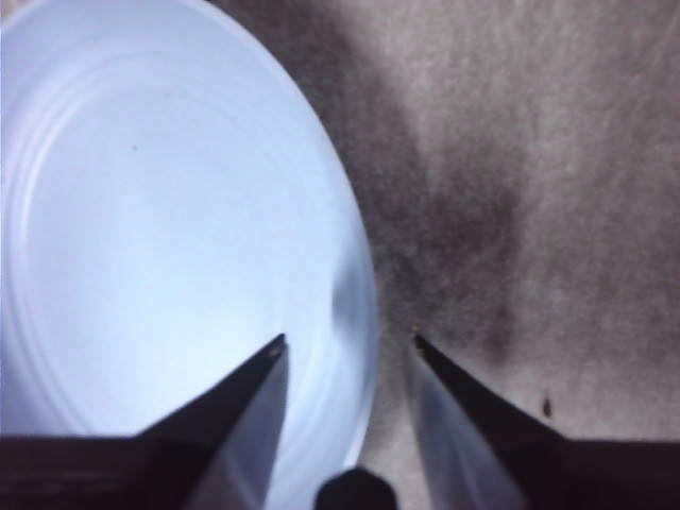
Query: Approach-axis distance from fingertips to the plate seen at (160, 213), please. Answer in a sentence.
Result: For the fingertips to be even with the plate seen at (160, 213), the arm must advance 5.5 centimeters.
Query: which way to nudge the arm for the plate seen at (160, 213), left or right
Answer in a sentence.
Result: Measured against the claw, the plate seen at (160, 213) lies left.
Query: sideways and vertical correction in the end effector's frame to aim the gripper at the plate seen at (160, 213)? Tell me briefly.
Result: Move 6.5 centimeters to the left and 2.6 centimeters up.
